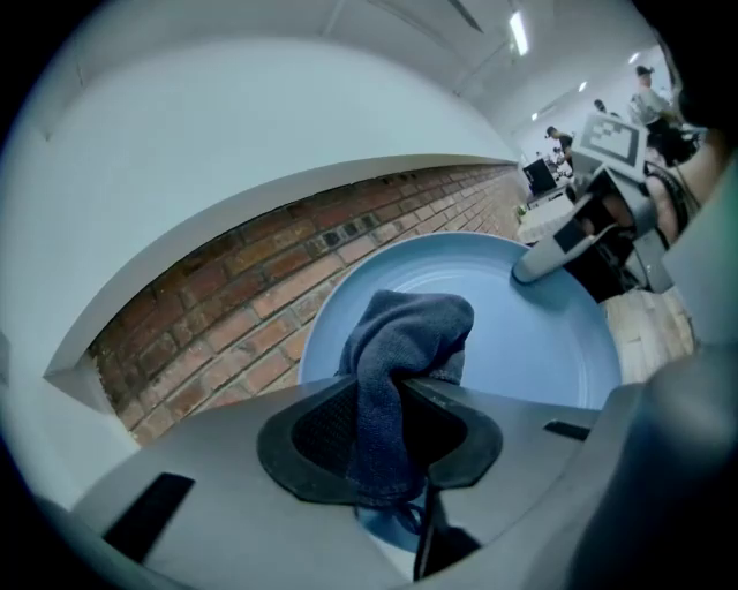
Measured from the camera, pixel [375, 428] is 3 inches away.
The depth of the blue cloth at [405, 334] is 4 inches.
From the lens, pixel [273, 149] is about 10 inches away.
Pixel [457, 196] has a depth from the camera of 32 inches.
